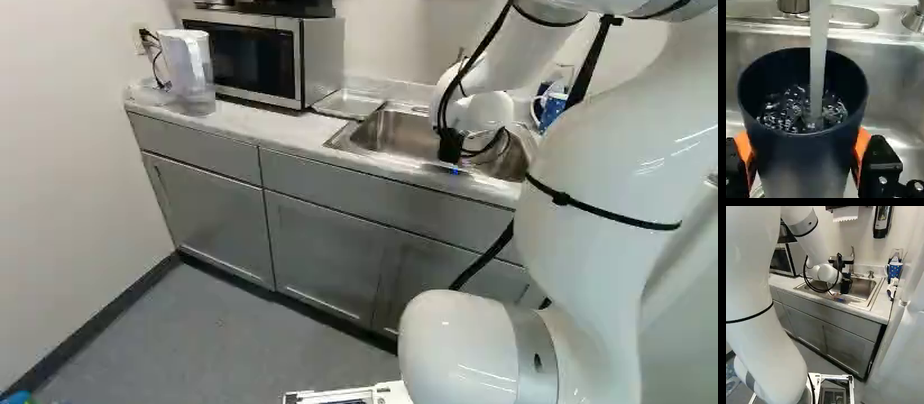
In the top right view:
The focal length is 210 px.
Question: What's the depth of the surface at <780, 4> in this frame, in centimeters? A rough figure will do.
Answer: 31 centimeters

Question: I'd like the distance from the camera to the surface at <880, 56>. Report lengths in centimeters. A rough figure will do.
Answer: 33 centimeters

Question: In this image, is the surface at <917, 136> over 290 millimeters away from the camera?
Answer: Yes

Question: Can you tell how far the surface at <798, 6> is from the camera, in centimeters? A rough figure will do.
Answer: 30 centimeters

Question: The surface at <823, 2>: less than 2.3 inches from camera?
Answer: No

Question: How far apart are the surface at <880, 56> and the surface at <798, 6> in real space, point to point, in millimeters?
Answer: 144 millimeters

